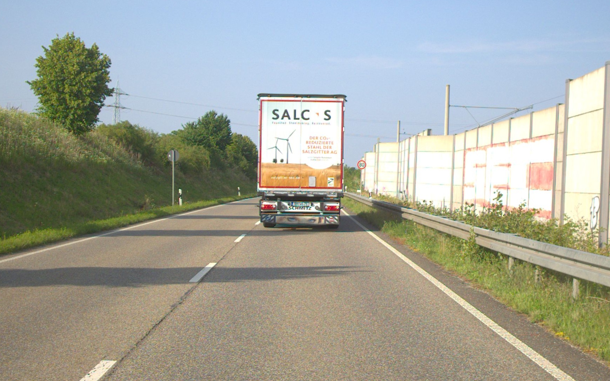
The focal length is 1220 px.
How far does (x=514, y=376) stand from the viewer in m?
9.62

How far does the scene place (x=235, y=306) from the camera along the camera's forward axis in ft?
47.1

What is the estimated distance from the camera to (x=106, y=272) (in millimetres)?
18783

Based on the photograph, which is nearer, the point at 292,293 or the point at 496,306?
the point at 496,306

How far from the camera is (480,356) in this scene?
10.7 metres

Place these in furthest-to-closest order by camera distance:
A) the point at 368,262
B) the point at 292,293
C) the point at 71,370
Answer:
the point at 368,262 > the point at 292,293 > the point at 71,370

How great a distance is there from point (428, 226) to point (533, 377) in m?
24.2

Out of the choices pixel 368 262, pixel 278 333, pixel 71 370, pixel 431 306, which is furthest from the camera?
pixel 368 262

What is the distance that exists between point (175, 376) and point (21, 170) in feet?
121

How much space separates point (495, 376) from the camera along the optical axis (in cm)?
960

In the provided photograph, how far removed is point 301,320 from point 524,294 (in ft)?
12.3

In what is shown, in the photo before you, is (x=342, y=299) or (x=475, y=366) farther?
(x=342, y=299)

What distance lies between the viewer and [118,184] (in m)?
60.2

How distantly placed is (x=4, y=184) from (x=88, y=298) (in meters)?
25.3

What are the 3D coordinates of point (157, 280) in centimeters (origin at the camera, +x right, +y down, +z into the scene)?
(-214, 130, 1767)

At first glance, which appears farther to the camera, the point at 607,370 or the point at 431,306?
the point at 431,306

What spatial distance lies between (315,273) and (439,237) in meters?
8.84

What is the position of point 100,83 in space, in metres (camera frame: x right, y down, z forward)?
(-12.00, -6.24, 71.20)

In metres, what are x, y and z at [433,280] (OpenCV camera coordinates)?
(1.97, 1.38, 18.66)

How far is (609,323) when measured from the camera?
12.4 meters

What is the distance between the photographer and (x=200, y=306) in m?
14.3

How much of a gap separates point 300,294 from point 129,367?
6.66 m

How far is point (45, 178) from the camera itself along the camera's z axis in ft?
153
